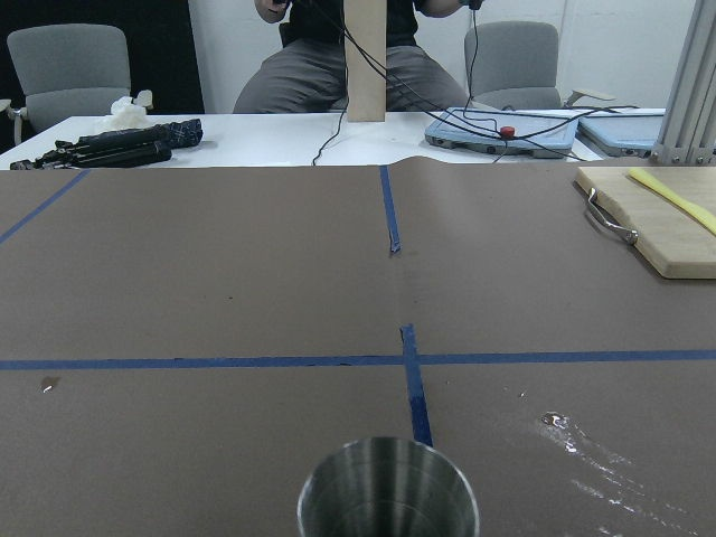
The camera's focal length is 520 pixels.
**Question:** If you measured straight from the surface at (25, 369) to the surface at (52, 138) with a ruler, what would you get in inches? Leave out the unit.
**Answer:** 40.3

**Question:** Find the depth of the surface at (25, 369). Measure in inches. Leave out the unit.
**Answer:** 14.4

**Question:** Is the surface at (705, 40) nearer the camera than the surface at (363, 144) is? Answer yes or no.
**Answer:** yes

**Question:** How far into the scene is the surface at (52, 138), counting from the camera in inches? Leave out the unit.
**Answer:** 46.9

